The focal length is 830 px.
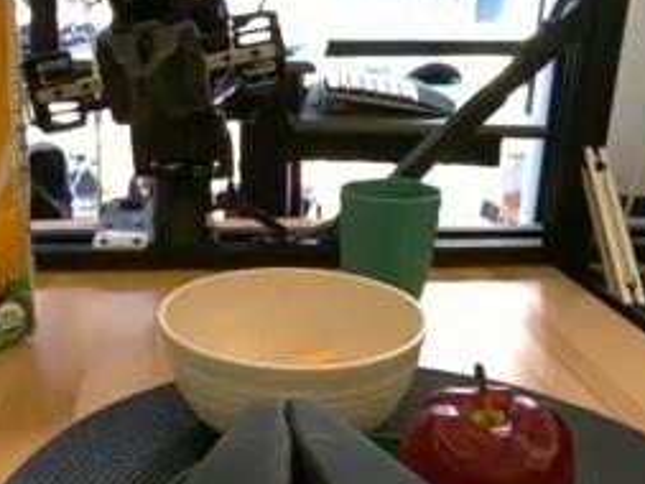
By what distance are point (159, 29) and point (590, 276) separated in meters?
0.447

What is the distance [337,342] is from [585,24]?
0.408m

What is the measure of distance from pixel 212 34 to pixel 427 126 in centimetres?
64.2

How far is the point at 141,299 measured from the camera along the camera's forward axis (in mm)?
685

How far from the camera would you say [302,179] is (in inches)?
49.77

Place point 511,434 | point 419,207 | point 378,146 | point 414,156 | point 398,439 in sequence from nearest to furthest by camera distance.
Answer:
point 511,434 < point 398,439 < point 419,207 < point 414,156 < point 378,146

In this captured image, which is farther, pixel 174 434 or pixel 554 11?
pixel 554 11

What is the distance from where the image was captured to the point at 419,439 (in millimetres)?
318

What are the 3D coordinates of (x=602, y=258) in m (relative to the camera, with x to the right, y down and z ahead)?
(0.241, 0.016, 0.762)

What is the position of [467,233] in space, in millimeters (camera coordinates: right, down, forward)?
(141, -8, 855)

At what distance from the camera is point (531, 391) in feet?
1.835

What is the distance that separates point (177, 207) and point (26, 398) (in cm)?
28.5

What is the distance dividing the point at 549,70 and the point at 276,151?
1.668ft

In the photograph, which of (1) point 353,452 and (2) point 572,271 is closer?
(1) point 353,452

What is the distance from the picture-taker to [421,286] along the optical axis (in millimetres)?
695

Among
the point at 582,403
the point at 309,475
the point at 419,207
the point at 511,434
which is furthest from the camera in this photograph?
the point at 419,207

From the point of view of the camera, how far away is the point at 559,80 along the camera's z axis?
78.7 centimetres

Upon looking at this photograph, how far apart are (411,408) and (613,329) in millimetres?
229

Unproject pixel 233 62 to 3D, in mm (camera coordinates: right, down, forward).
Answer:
(-65, -128, 595)

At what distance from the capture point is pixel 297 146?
1213 millimetres

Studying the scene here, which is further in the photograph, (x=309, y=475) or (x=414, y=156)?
(x=414, y=156)

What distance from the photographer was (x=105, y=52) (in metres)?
0.561

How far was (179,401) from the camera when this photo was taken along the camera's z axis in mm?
507
